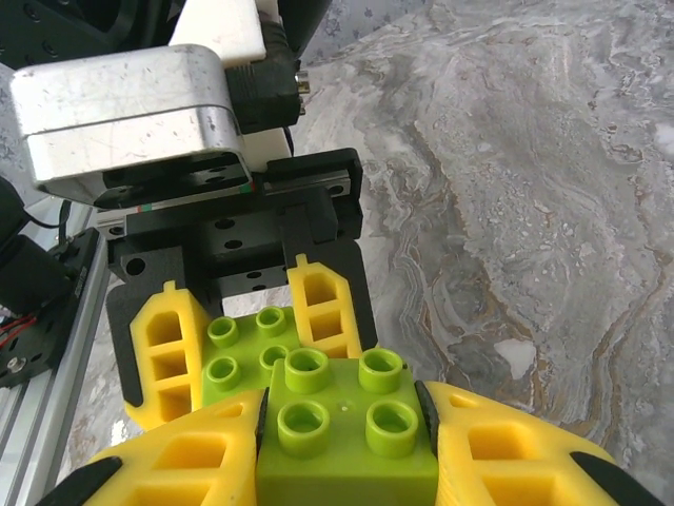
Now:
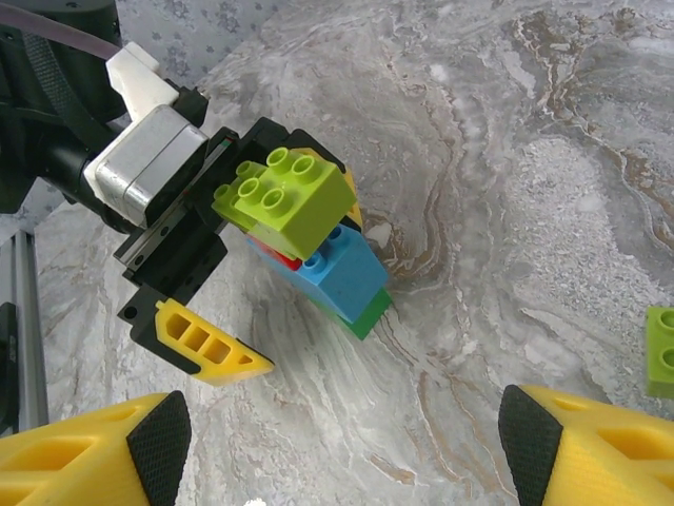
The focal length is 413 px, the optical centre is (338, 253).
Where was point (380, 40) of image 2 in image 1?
[587, 63]
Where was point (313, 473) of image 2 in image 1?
out of view
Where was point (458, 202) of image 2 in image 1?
[656, 366]
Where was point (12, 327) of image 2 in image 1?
[88, 256]
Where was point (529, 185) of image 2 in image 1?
out of view
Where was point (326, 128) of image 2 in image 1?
[481, 162]
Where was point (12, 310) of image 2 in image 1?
[94, 238]
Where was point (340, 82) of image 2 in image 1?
[515, 105]
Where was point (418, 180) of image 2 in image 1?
[596, 298]
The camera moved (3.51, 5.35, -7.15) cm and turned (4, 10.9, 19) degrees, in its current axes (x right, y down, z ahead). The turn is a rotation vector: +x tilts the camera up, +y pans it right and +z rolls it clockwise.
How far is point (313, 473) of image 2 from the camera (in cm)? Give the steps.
Match in image 1: out of view, so can't triangulate
Depth by eye ≈ 21.3 cm
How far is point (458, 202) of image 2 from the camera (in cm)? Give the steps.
Match in image 1: (656, 366)
Lens distortion: small
Corrected for the turn = (656, 366) rotated by (-4, -10.9, -19) degrees = (570, 295)
Shift in x = 570 - 458 = 112 px
Pixels from centre = 570 - 338 = 232 px
Depth = (focal length · move right - pixels from centre · move ahead) / shift = (413 · 3.51 - 232 · (-7.15)) / 112 = (1449.63 - (-1658.8)) / 112 = 3108.43 / 112 = 27.8 cm
